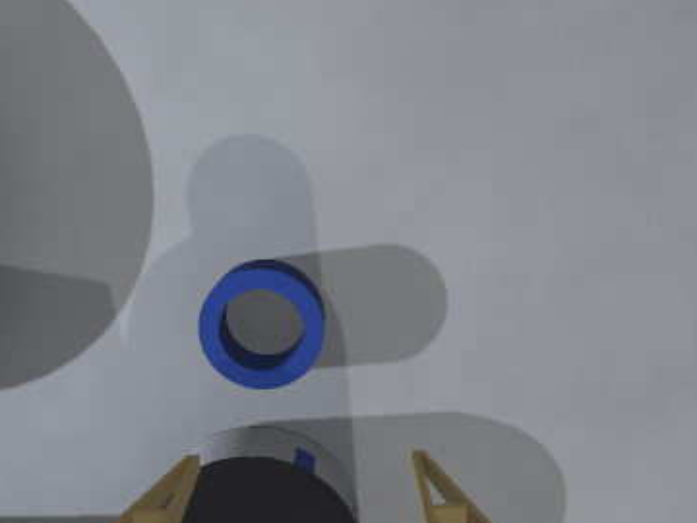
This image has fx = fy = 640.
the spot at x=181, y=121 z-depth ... 24.2 cm
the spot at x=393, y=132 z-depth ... 24.4 cm
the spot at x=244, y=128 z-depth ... 24.3 cm
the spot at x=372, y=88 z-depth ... 24.1 cm
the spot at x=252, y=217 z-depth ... 24.9 cm
